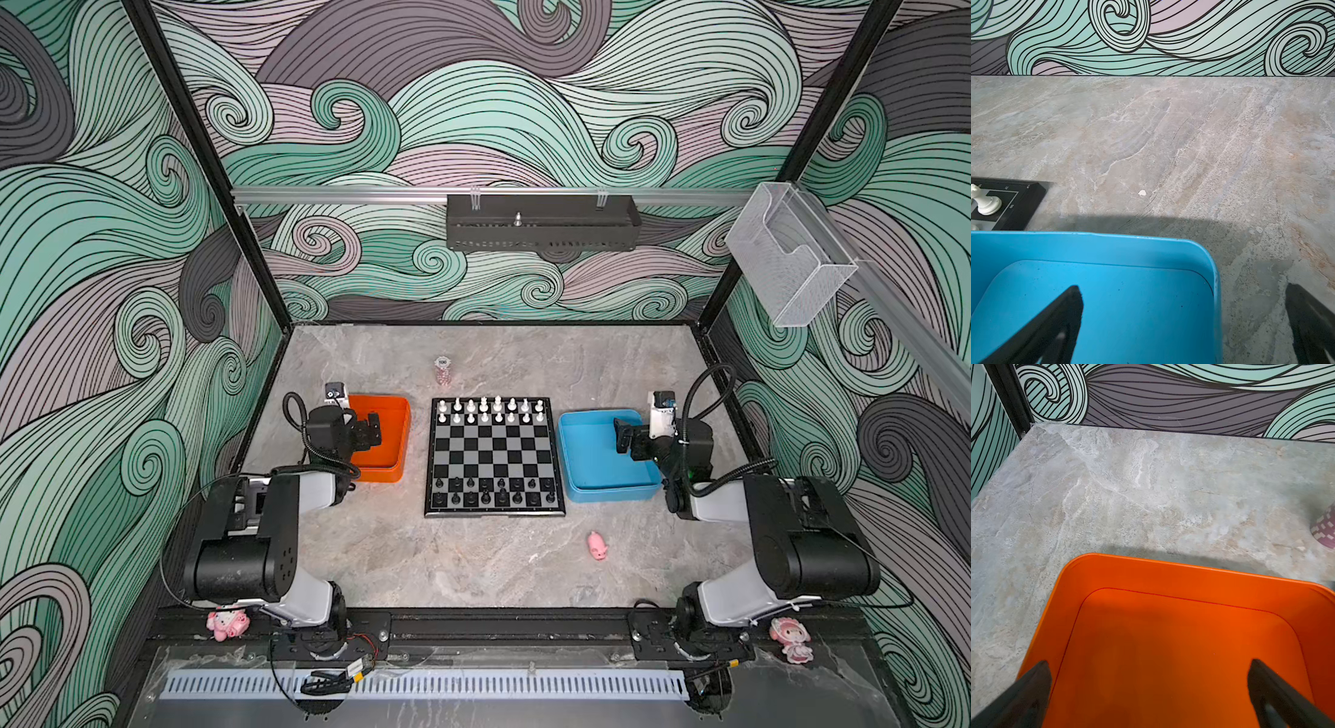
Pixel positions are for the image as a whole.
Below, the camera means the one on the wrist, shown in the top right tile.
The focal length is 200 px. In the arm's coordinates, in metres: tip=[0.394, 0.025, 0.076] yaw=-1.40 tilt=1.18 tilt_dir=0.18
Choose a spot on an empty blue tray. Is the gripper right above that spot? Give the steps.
Empty blue tray: at (1073, 242)
Where the gripper would land: (1183, 321)
Error right in the image: about -0.074 m
Error up in the image: about 0.038 m
Image right, in the arm's axes = (cos(yaw), sin(yaw)) = (cos(-1.40), sin(-1.40)) = (0.170, -0.985)
Image up, in the arm's axes = (-sin(yaw), cos(yaw)) = (0.985, 0.170)
Move = error right * image right + error up * image up = -0.074 * (0.170, -0.985) + 0.038 * (0.985, 0.170) = (0.025, 0.079) m
Target = tip + move = (0.394, 0.025) + (0.025, 0.079) = (0.419, 0.104) m
Distance to move = sqrt(0.025^2 + 0.079^2) = 0.083 m
Lined up (within 0.02 m)? 0.083 >= 0.02, so no
